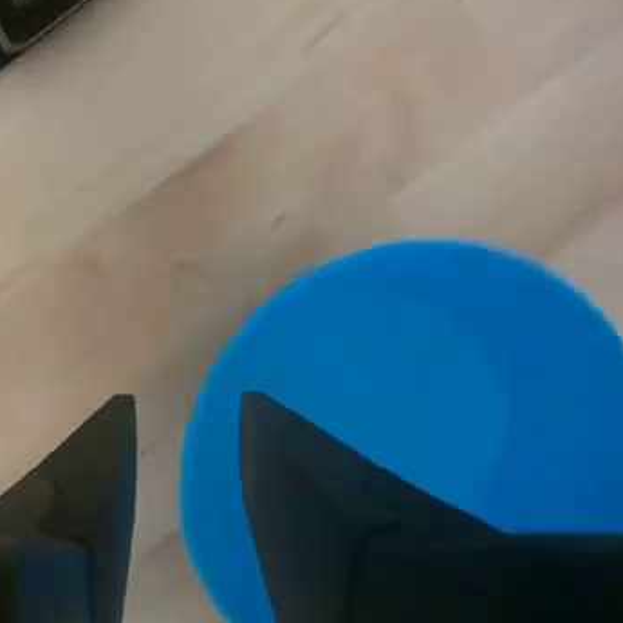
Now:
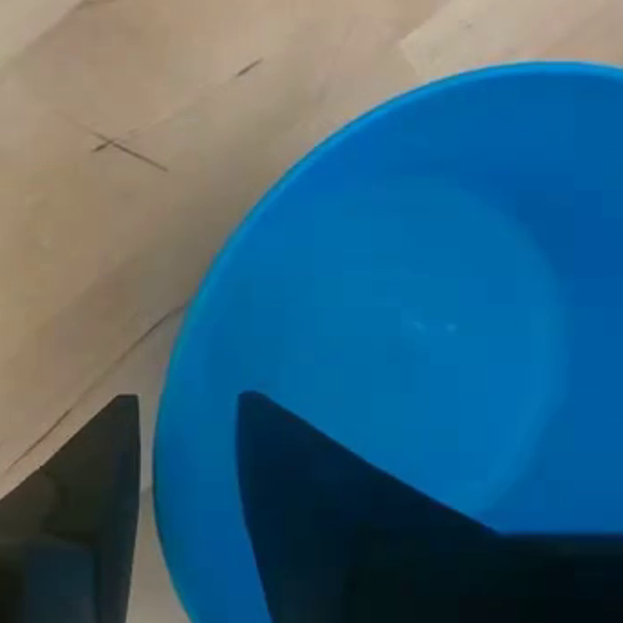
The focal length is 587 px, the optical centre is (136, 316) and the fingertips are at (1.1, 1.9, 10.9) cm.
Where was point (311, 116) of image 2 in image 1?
[322, 251]
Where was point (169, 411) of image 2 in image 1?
[194, 441]
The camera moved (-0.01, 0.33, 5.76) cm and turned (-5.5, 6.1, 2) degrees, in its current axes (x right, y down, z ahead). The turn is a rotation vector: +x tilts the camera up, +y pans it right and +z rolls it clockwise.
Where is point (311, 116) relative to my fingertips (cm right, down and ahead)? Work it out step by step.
Match in image 1: (322, 251)
Lens distortion: small
With the camera's turn undone = (322, 251) rotated by (5.5, -6.1, -2) degrees = (254, 190)
Parallax in y = 190 - 116 = 74 px
Pixels from centre = 190 - 316 = -126 px
Depth = (focal length * move down - pixels from centre * move ahead) / parallax = (587 * 0.33 - (-126) * 5.76) / 74 = (193.71 - (-725.76)) / 74 = 919.47 / 74 = 12.4 cm
Right of the camera = (x - centre x) * depth / focal length = (311 - 136) * 12.4 / 587 = 3.7 cm
Down from the camera = (y - centre y) * depth / focal length = (116 - 316) * 12.4 / 587 = -4.2 cm
Offset = (right, down, depth) - fingertips = (3.7, -4.2, 12.4) - (1.1, 1.9, 10.9) = (2.6, -6.1, 1.5) cm
Would the fingertips close on that exact spot? no
